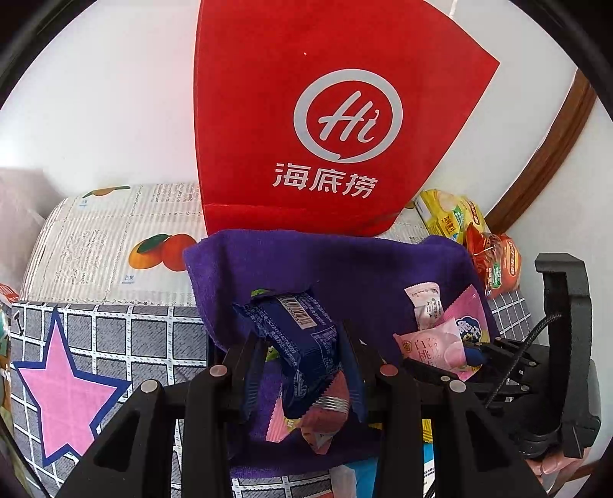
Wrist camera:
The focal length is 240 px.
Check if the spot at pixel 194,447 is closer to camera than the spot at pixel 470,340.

Yes

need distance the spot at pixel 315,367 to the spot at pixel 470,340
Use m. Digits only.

0.189

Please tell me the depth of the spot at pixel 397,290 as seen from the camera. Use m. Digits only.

0.259

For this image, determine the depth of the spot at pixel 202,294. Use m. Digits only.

0.174

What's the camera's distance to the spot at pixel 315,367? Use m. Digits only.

0.102

